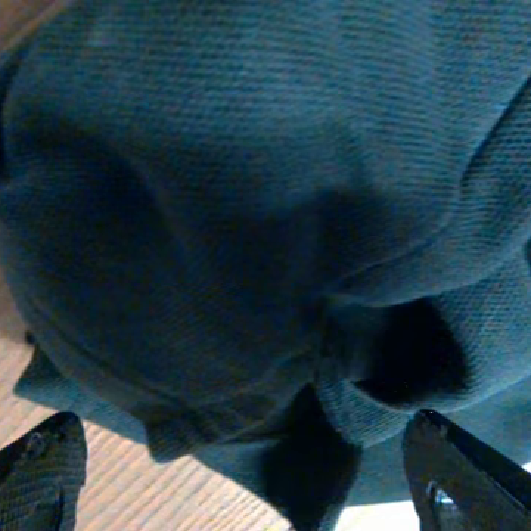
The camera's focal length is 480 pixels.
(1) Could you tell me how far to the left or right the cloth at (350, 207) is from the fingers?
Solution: Right by 1.5 centimetres.
